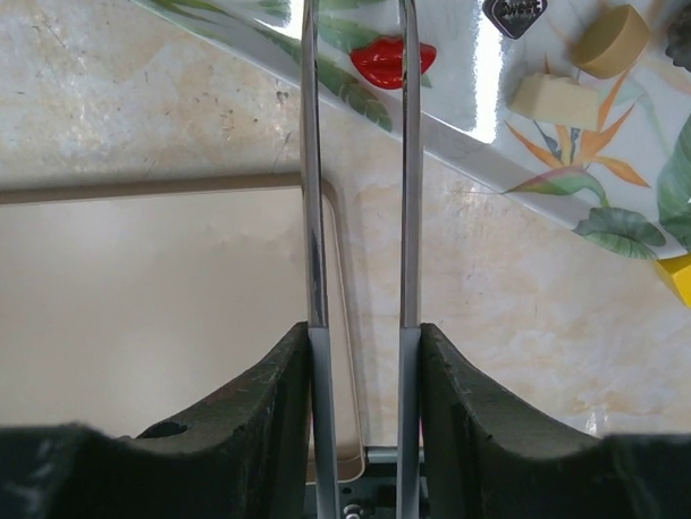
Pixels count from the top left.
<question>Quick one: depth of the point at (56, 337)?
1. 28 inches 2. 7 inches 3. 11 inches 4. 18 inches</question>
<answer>3</answer>
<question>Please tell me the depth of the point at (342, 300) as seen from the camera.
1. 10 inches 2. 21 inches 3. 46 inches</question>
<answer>1</answer>
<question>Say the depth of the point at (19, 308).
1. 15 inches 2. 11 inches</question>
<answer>2</answer>
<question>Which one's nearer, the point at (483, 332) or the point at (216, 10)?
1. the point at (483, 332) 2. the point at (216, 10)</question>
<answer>2</answer>
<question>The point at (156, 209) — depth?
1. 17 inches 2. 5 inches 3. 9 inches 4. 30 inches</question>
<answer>3</answer>
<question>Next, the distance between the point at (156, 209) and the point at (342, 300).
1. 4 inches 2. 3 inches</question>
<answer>1</answer>
